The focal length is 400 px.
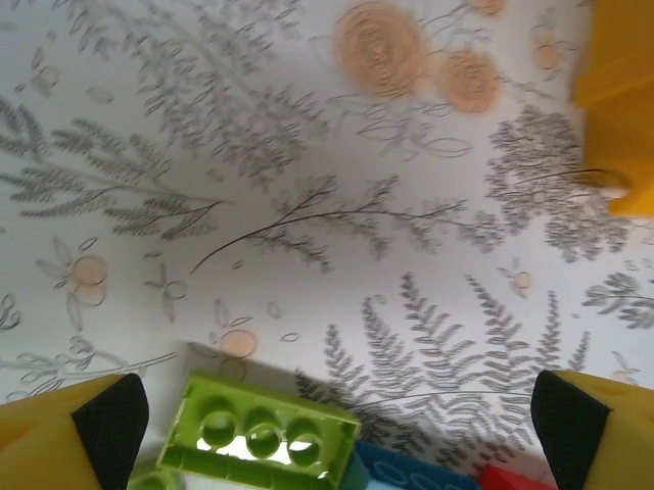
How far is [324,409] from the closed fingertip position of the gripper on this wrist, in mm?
60

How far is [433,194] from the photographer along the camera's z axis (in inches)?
6.58

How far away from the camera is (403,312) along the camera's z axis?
164 mm

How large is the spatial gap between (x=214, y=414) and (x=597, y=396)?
114 mm

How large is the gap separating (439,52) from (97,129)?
13.8 centimetres

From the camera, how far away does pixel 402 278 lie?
0.164 m

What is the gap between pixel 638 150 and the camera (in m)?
0.153

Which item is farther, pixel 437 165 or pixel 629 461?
pixel 437 165

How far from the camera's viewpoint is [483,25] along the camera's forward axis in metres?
0.173

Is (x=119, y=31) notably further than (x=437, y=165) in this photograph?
No

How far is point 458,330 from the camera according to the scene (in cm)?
17.0

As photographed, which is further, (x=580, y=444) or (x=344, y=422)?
(x=344, y=422)

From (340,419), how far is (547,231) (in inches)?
4.86

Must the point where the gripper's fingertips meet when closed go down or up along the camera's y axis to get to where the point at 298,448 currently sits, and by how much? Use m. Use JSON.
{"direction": "down", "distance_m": 0.041}

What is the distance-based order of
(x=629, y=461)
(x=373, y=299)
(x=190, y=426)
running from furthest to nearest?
(x=373, y=299) > (x=190, y=426) > (x=629, y=461)

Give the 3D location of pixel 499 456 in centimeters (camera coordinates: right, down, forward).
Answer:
(7.5, 9.4, 17.5)

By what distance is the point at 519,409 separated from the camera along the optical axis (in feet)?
0.582

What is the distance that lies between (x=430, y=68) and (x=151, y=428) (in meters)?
0.178

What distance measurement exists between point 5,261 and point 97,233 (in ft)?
0.097

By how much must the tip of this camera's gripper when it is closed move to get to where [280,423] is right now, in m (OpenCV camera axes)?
(-0.020, 0.031, 0.052)

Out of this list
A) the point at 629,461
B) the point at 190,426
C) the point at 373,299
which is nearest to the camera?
the point at 629,461

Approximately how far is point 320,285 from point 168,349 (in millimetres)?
60

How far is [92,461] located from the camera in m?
0.075

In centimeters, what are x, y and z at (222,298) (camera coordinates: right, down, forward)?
(-4.0, 2.0, 14.8)

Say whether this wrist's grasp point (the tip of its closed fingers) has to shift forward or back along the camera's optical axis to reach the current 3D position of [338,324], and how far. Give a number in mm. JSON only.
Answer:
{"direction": "forward", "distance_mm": 64}

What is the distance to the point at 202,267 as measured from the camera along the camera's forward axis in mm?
146

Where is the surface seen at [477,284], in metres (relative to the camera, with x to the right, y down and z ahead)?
(0.064, 0.017, 0.172)
